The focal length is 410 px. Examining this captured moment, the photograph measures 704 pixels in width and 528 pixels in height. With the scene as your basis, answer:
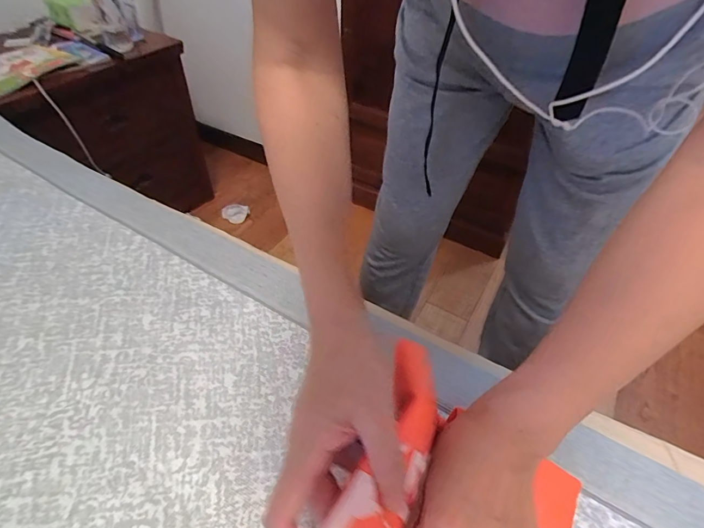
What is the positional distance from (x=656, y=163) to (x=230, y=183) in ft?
4.352

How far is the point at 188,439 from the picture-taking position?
0.355 metres

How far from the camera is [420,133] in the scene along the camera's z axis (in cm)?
56.9

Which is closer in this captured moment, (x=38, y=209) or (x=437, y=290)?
(x=38, y=209)

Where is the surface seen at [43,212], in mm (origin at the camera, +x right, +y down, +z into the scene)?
(-429, -72, 563)

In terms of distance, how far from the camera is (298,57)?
1.009 feet

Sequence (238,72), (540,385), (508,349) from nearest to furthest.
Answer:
1. (540,385)
2. (508,349)
3. (238,72)

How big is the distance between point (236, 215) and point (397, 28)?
99.7cm

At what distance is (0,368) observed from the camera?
0.396 metres

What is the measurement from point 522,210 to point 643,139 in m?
0.181

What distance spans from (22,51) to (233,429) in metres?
1.157

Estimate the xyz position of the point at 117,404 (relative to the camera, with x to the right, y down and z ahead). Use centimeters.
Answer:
(-21.3, 12.8, 36.8)

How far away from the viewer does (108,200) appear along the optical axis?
0.582m

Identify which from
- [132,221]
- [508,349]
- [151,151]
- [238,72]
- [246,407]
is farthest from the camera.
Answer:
[238,72]

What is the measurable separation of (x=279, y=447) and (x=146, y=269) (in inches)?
10.97

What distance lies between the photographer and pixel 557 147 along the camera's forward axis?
493 millimetres

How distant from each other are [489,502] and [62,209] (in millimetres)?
618

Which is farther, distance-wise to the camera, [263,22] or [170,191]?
[170,191]

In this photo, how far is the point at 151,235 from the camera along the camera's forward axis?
0.536 m

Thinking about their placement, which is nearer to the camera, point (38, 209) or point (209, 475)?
point (209, 475)

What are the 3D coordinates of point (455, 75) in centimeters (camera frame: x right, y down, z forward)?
(13.3, -24.1, 52.7)

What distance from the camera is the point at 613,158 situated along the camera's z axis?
0.482 meters

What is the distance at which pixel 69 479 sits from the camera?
32.5cm
